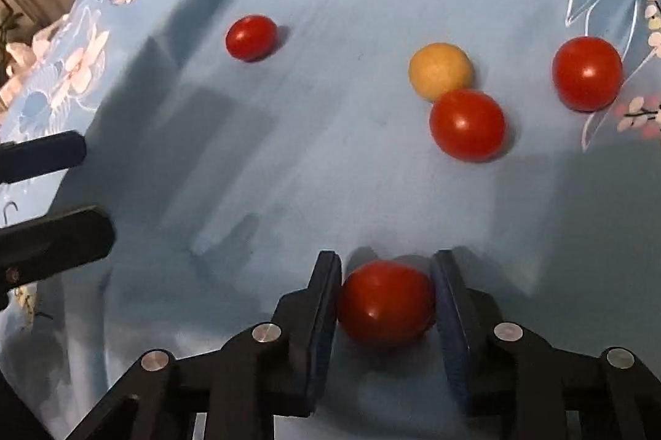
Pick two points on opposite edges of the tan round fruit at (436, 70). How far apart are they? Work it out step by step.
Actual span: about 2.6 cm
Endpoints: (409, 81), (469, 59)
Apparent span = sqrt((469 - 409)^2 + (81 - 59)^2) = 64 px
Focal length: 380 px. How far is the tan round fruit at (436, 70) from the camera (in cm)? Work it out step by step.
Distance from the camera = focal length * actual span / apparent span = 380 * 2.6 / 64 = 15.4 cm
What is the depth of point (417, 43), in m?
0.180
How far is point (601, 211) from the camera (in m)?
0.109
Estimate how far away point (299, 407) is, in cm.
6.5
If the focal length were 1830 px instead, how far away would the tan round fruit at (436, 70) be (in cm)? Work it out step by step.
Distance from the camera = focal length * actual span / apparent span = 1830 * 2.6 / 64 = 74.3 cm
